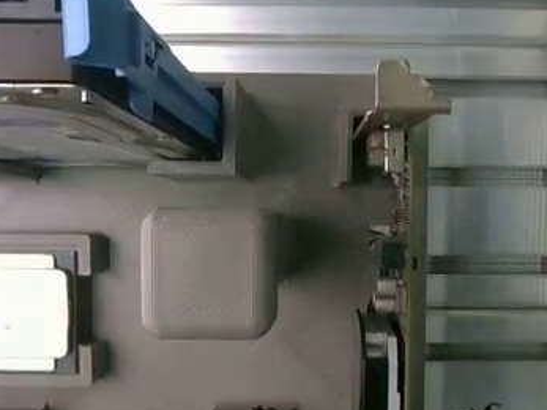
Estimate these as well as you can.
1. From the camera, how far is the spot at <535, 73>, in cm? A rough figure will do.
~27 centimetres
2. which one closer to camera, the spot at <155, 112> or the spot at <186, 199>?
the spot at <155, 112>
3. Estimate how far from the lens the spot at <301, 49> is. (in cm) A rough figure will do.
~28 centimetres
